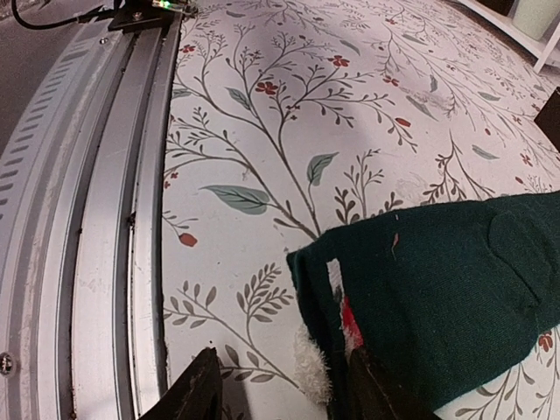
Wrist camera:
the teal fabric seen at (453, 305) depth along approach from fingertips (centimetres): 1.4
the teal fabric lateral offset from the gripper axis (centimetres; count right as positive): 6.9
the teal fabric vertical displacement from TCP boresight, wrist camera (centimetres; use signs: + is down): -0.7
